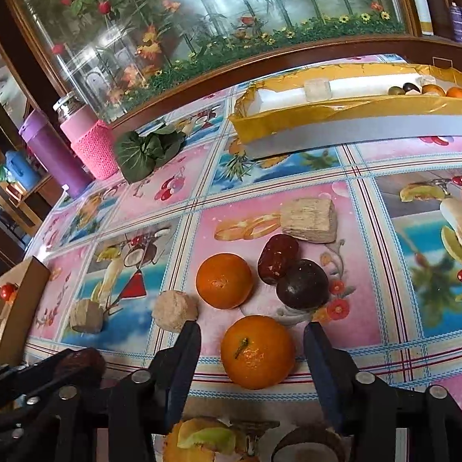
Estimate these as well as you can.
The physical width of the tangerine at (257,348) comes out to 34 mm.
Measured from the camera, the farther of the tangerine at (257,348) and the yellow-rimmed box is the yellow-rimmed box.
